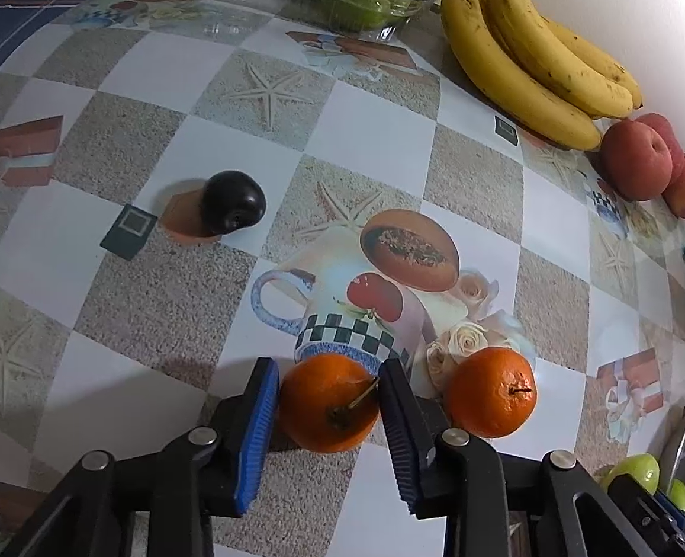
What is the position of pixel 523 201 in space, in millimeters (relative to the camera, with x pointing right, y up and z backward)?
(115, 48, -206)

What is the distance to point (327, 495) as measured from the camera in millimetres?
130

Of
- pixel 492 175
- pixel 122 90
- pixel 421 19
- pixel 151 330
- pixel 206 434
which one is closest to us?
pixel 206 434

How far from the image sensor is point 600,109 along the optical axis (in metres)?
0.210

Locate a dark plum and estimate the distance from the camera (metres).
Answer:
(234, 202), 0.140 metres

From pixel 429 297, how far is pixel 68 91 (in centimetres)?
24.1

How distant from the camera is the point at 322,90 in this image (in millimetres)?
194

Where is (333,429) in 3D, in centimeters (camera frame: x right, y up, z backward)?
(-0.3, -4.9, -11.0)

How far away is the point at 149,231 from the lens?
146 millimetres

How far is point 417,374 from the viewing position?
0.514ft

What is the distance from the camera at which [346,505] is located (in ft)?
0.428

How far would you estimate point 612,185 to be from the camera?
0.253 meters

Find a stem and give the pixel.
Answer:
[362,394]

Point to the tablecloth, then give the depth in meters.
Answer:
[199, 104], 0.171 meters

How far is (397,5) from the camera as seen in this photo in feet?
0.657

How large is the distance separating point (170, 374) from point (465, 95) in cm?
25.3

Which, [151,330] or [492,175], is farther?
[492,175]

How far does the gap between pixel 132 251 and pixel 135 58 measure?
0.135m

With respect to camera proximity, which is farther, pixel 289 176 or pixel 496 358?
pixel 289 176

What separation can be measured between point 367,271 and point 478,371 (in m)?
0.067
